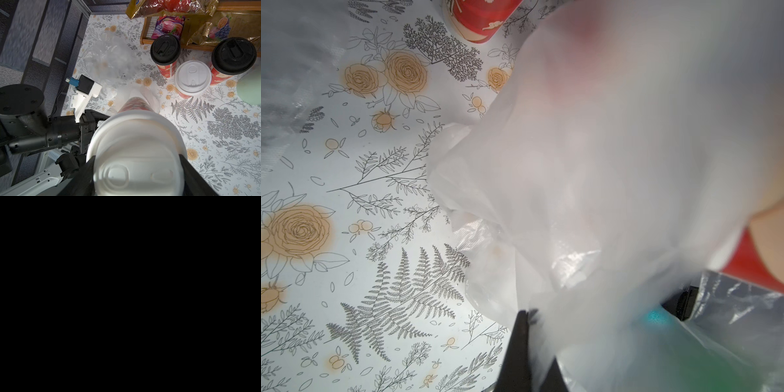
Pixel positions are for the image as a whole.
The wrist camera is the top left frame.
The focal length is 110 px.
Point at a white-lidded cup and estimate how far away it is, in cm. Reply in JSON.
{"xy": [192, 76], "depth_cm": 28.4}
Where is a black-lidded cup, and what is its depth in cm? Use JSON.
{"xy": [165, 48], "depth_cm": 31.5}
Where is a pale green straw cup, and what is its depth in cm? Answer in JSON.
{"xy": [259, 88], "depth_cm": 30.6}
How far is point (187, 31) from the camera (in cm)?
44.0
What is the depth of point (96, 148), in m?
0.09
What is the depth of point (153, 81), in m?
0.50
